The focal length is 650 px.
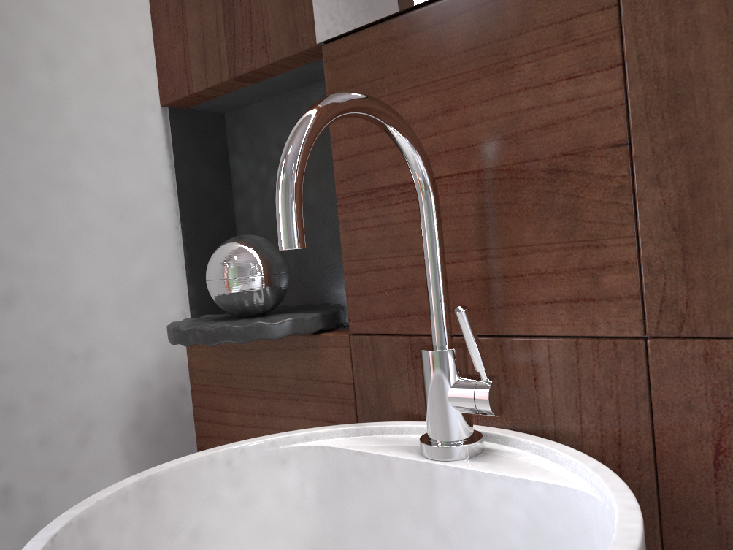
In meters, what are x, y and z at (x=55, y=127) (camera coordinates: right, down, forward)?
(-0.38, -0.18, 0.79)

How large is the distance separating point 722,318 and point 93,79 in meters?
0.76

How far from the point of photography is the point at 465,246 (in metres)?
0.61

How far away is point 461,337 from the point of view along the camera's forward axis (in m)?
0.62

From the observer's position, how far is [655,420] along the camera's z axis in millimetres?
513

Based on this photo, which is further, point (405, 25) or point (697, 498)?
point (405, 25)

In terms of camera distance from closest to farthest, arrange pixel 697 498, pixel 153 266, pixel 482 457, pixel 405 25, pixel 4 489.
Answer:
pixel 697 498
pixel 482 457
pixel 405 25
pixel 4 489
pixel 153 266

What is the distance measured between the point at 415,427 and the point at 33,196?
0.52 metres

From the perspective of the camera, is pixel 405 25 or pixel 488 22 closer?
pixel 488 22

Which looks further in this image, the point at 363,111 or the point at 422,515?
the point at 422,515

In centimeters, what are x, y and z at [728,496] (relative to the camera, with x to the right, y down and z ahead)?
(27, 17, 49)

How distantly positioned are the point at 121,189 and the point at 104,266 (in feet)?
0.35

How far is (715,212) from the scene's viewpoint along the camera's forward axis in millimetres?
474

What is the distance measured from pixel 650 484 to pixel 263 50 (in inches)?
24.0

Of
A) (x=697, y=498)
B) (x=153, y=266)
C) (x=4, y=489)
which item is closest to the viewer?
(x=697, y=498)

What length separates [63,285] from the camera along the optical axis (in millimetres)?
793

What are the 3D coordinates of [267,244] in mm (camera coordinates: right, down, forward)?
(-119, -37, 782)

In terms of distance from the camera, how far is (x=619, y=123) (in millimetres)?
511

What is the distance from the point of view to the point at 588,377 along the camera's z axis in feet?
1.79

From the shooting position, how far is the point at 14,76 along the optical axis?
761 millimetres

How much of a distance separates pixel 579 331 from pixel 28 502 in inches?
25.3

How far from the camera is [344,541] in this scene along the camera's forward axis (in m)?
0.63

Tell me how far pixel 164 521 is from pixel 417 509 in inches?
8.9
